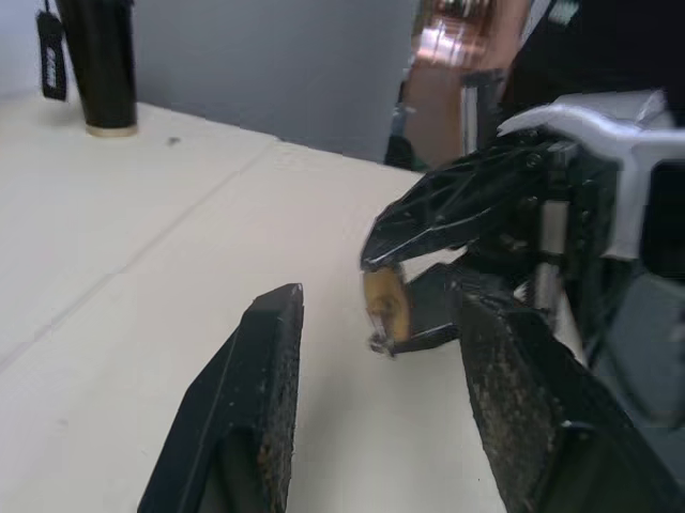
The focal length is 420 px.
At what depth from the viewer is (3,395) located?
24.1cm

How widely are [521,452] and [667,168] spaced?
0.380 ft

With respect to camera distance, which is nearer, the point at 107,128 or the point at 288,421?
the point at 288,421

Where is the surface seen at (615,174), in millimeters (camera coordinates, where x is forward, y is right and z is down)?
(137, 89, -27)

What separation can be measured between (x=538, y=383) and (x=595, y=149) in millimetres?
111

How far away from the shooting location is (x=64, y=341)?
27.8 cm

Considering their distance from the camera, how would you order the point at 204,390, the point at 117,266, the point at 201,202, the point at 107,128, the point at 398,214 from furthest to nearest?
the point at 107,128
the point at 201,202
the point at 117,266
the point at 398,214
the point at 204,390

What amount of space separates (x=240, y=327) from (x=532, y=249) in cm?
11.2

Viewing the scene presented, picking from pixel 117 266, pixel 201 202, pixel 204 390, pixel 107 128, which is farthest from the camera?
pixel 107 128

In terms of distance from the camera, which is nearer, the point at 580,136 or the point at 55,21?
the point at 580,136

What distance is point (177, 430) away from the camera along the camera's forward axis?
62 millimetres

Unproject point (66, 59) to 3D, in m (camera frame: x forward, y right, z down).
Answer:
(0.570, -0.378, -0.271)

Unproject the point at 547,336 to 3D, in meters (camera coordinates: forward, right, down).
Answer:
(0.070, 0.034, 0.013)

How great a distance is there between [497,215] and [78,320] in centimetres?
29.2

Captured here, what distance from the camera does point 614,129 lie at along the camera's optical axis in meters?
0.139

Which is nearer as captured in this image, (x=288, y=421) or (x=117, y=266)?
(x=288, y=421)

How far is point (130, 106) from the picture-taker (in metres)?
0.592

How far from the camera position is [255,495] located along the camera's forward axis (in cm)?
6.1

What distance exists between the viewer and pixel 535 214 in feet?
0.470

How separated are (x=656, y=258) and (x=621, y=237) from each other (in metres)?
0.013

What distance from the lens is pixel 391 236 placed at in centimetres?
11.6

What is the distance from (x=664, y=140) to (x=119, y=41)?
617mm

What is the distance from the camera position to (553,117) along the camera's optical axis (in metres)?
0.153
